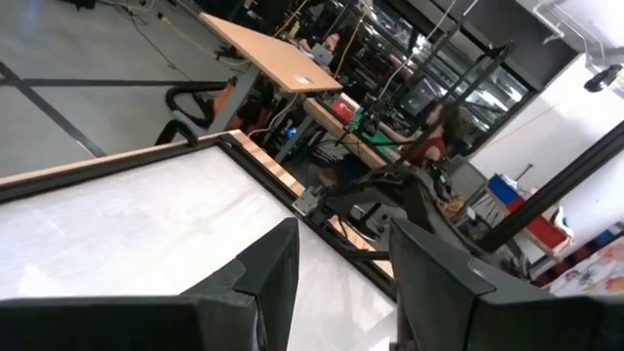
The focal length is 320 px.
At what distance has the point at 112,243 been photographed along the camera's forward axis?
0.514 m

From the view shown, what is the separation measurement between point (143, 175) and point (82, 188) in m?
0.138

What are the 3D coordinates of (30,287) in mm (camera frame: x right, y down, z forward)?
(-360, 137, 396)

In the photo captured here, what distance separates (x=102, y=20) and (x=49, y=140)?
2.430m

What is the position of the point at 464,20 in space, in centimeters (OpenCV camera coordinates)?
(179.8, -189.7, 374.6)

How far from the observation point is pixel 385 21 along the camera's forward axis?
12.578 feet

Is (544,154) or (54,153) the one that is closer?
(54,153)

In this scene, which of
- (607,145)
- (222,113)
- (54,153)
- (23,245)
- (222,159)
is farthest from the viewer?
(222,113)

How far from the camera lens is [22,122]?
1.751 meters

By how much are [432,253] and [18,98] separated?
2577mm

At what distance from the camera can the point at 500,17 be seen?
3682 millimetres

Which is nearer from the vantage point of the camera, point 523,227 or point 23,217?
point 23,217

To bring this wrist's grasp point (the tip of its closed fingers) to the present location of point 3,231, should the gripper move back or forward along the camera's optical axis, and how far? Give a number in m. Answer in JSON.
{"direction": "forward", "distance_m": 0.315}

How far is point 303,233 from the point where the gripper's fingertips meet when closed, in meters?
0.819

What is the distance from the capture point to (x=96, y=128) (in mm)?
2102

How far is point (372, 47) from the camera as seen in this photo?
12.801ft

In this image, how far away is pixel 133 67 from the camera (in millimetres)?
3080

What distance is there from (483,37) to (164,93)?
3.655 meters

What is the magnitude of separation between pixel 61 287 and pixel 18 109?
6.640ft

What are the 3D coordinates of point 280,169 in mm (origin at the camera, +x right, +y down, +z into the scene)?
(-126, -37, 1161)

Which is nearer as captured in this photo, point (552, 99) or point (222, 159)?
point (222, 159)

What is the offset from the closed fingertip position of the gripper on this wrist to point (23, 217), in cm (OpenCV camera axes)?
(-43.3, 3.7, 34.5)

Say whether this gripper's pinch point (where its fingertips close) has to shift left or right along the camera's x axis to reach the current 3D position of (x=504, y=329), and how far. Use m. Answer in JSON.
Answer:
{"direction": "right", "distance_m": 0.020}

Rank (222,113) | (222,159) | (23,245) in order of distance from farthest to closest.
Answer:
1. (222,113)
2. (222,159)
3. (23,245)

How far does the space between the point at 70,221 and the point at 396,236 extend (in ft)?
1.886

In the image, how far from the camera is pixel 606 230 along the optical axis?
309.7cm

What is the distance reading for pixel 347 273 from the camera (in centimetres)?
89.4
